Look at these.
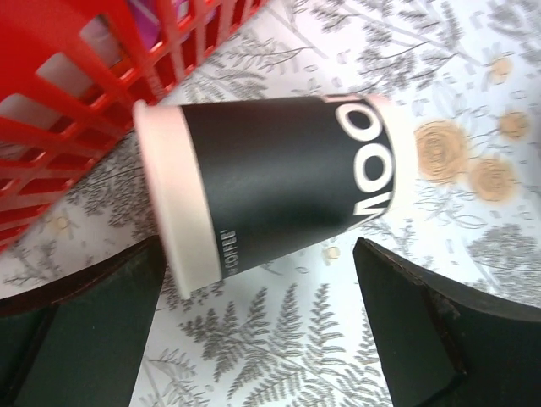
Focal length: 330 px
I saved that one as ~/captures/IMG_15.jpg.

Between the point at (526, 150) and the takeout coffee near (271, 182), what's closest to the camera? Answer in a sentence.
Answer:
Pretty sure it's the takeout coffee near (271, 182).
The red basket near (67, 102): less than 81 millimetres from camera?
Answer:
No.
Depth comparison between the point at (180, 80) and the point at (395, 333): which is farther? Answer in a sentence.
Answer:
The point at (180, 80) is the more distant one.
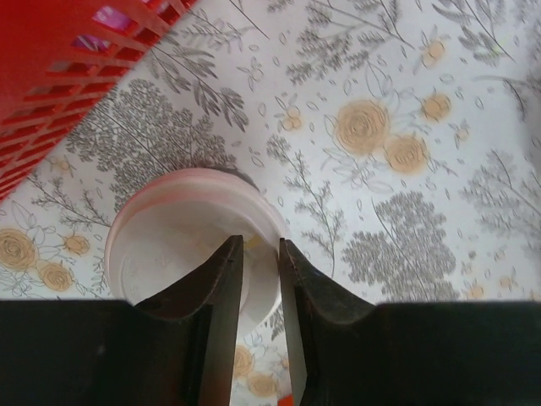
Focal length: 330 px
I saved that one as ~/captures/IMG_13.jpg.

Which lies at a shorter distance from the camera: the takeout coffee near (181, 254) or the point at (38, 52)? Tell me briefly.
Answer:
Going with the point at (38, 52).
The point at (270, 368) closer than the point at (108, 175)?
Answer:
Yes.
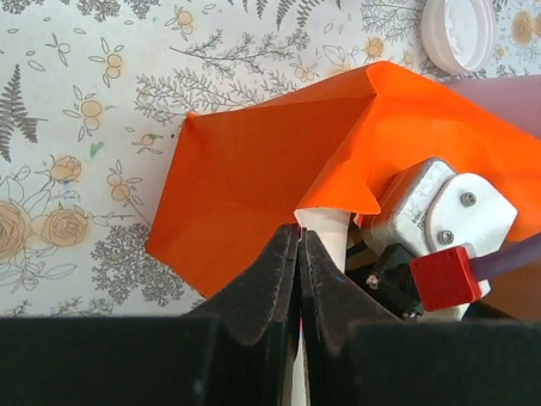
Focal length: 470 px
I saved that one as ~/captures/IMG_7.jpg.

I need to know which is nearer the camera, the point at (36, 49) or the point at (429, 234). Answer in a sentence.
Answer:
It looks like the point at (429, 234) is nearer.
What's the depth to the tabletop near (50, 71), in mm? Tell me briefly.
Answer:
Around 307 millimetres.
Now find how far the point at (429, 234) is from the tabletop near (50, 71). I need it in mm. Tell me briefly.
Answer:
Roughly 261 millimetres in a straight line.
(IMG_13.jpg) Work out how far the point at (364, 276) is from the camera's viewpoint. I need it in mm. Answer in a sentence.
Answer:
I'd estimate 282 millimetres.
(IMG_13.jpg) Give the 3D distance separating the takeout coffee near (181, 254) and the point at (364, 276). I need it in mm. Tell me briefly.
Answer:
Somewhere around 180 millimetres.
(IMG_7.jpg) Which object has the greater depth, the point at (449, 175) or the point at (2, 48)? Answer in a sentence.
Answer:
The point at (2, 48) is further.
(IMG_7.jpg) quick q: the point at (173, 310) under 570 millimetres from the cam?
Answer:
Yes.
